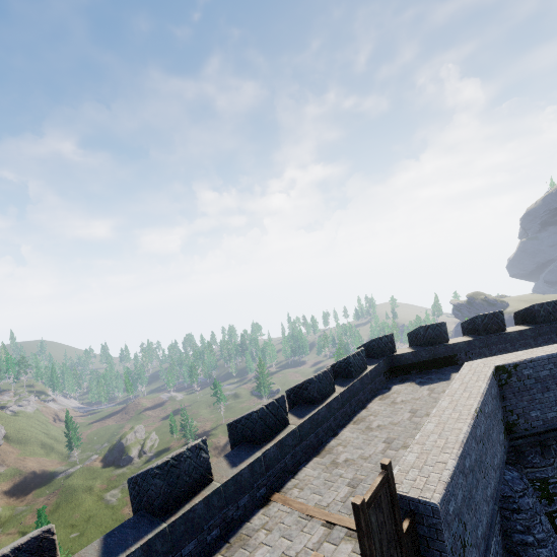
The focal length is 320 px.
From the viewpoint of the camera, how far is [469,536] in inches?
246

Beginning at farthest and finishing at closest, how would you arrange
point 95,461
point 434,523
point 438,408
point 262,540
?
point 95,461 > point 438,408 > point 262,540 > point 434,523

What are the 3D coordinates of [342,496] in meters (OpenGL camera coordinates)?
(1.46, -5.09, -7.29)

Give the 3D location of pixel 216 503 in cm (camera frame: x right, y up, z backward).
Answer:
(-131, -477, -647)

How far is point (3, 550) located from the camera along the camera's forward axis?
4.13 meters

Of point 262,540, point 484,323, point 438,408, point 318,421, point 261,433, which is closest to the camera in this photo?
point 262,540

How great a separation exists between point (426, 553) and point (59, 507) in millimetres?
77258

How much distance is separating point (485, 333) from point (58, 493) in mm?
80897

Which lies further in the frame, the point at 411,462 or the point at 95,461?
the point at 95,461

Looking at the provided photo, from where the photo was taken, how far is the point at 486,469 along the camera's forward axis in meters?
8.23

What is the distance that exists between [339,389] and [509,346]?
9.98 meters

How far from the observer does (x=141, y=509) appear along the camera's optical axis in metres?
6.23

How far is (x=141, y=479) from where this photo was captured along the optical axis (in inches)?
241

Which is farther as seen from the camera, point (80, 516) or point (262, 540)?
point (80, 516)

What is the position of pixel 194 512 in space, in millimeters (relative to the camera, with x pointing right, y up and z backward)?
(-1667, -4659, -6047)

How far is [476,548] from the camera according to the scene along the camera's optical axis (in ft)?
21.3

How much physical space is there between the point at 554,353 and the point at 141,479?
13.9m

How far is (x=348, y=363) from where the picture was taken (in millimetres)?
12808

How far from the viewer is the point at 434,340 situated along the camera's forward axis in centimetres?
1597

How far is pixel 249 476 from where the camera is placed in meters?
7.28

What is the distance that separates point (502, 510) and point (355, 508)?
10.7m

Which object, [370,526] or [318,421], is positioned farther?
[318,421]

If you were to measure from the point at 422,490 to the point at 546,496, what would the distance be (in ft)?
35.1
